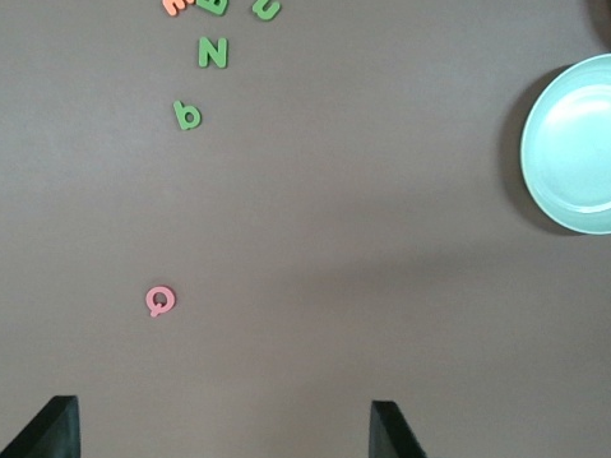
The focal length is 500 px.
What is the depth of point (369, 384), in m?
0.610
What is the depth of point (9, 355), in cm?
59.6
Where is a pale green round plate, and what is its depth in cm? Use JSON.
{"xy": [591, 137], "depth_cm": 55.8}
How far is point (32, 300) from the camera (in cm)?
58.6
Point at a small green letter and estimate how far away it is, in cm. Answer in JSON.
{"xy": [183, 110], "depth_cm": 55.2}
